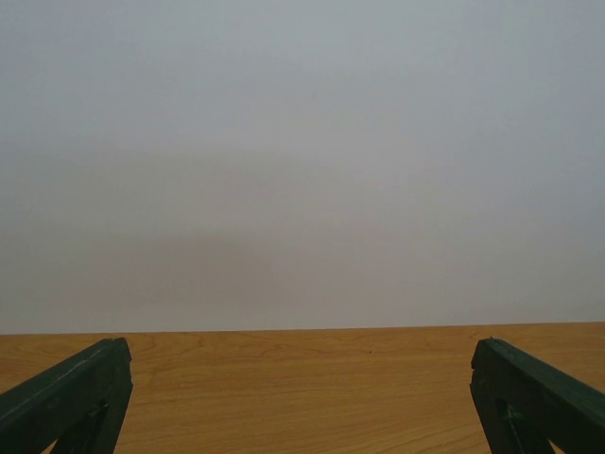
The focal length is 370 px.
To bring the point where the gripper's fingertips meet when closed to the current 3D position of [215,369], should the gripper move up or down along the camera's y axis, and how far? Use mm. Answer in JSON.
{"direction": "down", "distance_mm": 144}

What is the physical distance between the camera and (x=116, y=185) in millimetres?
396

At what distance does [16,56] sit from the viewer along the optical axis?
32.1cm

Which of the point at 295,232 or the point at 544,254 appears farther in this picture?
the point at 544,254

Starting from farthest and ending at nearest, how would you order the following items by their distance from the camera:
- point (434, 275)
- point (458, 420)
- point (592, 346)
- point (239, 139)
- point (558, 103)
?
point (592, 346) → point (434, 275) → point (458, 420) → point (558, 103) → point (239, 139)

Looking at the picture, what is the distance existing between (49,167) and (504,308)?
65.5 centimetres

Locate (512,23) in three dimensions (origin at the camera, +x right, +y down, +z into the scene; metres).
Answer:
(0.216, -0.208, 0.369)

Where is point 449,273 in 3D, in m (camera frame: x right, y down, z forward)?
(0.218, 0.065, 0.532)

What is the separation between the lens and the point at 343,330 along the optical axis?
0.551 metres

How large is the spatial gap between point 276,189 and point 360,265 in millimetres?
162

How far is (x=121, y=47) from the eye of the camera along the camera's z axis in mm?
330

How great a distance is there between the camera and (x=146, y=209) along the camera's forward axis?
0.415 meters

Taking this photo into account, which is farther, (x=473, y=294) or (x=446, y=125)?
(x=473, y=294)

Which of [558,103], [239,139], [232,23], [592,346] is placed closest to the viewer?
[232,23]

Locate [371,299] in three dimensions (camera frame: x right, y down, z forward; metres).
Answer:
(0.106, 0.102, 0.536)

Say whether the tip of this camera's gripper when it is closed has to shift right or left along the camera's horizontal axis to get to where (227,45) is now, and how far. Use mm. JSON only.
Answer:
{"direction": "left", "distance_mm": 67}

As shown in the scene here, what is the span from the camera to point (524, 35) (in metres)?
0.377

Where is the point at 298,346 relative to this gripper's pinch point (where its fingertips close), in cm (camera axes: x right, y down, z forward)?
(-0.2, 12.9, 42.0)

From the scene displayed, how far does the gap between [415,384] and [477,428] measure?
0.285 feet

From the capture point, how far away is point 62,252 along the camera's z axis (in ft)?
1.400

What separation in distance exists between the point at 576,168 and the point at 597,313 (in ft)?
1.068

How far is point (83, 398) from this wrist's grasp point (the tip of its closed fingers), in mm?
49

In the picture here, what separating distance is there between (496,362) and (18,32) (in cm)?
41.6

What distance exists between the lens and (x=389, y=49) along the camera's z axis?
365mm

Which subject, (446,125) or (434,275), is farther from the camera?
(434,275)

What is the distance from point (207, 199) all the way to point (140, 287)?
0.153 m

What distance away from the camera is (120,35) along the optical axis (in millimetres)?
325
